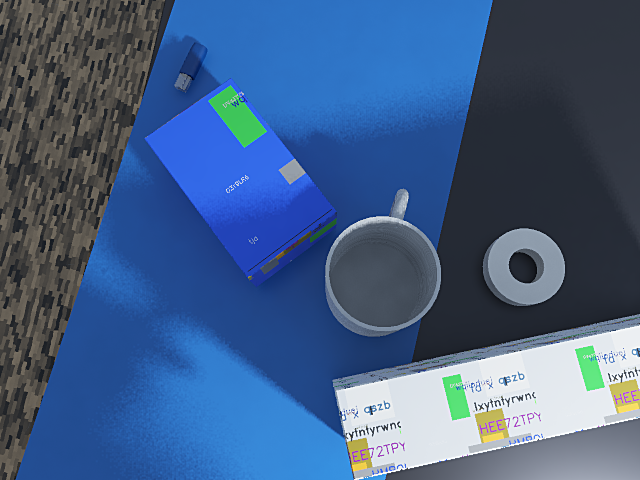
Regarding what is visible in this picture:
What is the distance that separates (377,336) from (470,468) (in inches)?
5.51

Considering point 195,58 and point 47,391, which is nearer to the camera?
point 47,391

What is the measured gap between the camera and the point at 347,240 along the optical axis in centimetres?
51.2

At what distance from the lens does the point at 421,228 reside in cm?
58.3

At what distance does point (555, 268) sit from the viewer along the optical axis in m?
0.56

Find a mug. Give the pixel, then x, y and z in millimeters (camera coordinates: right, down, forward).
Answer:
(382, 273), at (58, 31, 571)

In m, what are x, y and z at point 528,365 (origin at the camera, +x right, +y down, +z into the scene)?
(0.125, 0.075, 0.367)

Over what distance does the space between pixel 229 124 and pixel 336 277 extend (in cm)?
16.9

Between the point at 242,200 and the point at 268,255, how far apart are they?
0.05m

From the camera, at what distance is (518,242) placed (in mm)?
560

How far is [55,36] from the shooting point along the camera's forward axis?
151.9 cm

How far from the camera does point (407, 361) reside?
559mm

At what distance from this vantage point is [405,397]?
365mm

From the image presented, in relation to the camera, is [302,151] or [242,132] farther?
[302,151]

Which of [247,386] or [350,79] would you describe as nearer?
[247,386]

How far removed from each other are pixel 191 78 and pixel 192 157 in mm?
117

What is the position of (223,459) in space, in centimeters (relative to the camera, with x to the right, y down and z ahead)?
(-8.5, 19.4, 54.5)

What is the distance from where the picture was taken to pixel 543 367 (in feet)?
1.21
